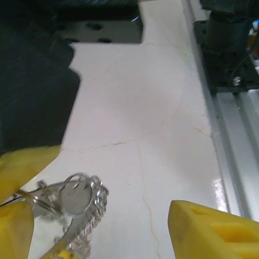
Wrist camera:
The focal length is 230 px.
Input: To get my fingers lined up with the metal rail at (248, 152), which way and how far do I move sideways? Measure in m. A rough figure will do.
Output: right 0.18
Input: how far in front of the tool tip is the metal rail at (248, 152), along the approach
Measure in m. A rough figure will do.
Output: 0.16
